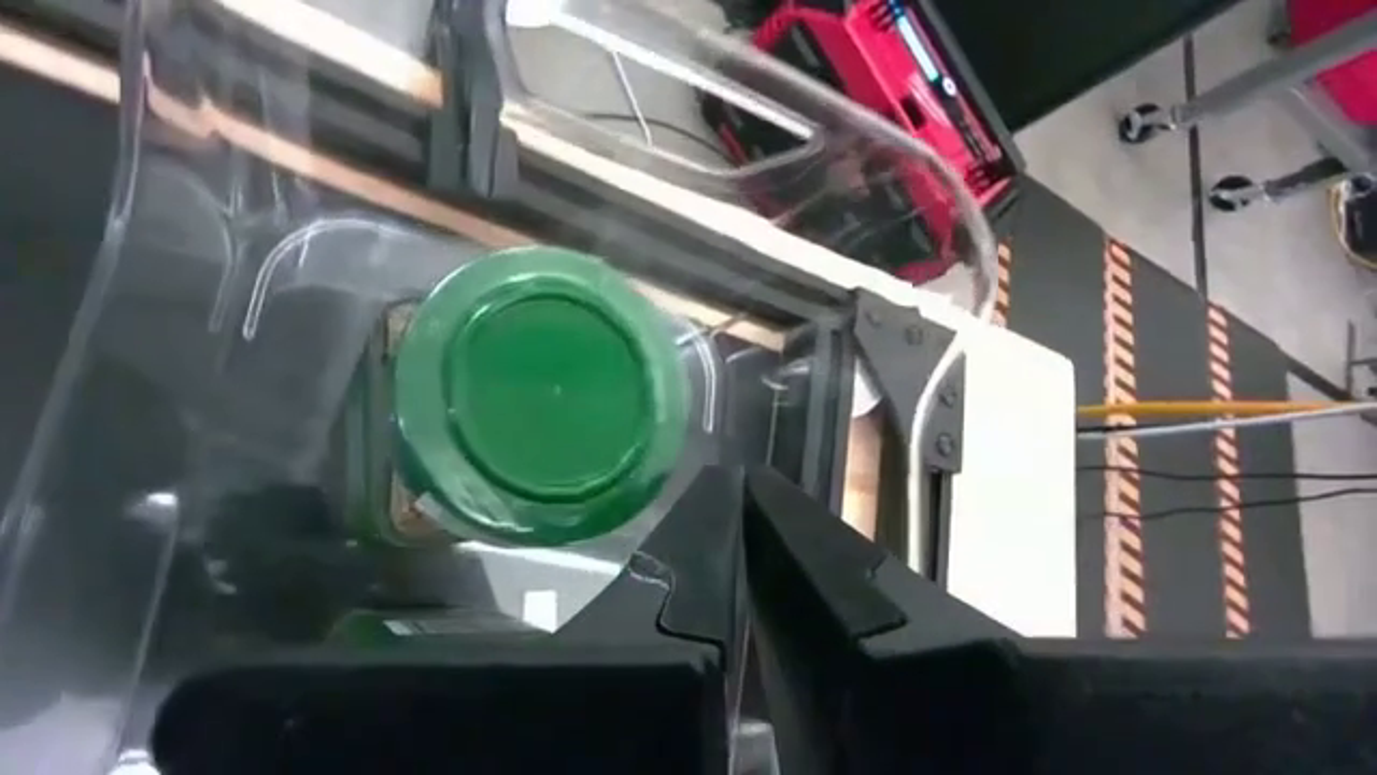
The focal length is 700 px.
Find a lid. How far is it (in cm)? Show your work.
Location: (543, 379)
Edges: (541, 248), (541, 543)
Size in the image = 543 − 248 = 295 px
True size ≈ 4.4 cm
Depth = focal length × true size / size in the image = 700 × 4.4 / 295 = 10.4 cm
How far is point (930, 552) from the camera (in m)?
0.272
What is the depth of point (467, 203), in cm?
21.6
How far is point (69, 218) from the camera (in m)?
0.169
